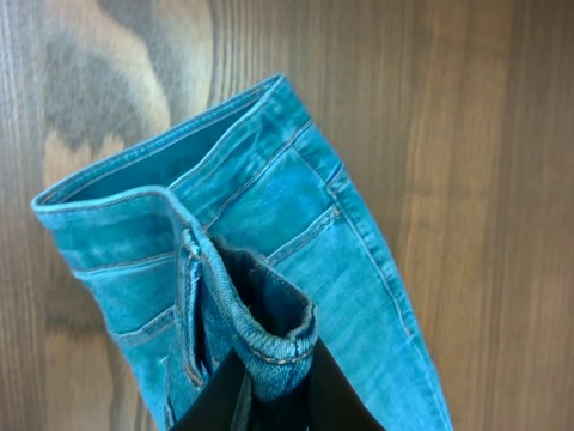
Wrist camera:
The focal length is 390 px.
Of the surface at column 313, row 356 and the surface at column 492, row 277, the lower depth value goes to the surface at column 313, row 356.
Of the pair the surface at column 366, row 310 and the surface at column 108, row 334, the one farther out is the surface at column 366, row 310.
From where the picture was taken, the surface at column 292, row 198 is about 28.5 centimeters away.
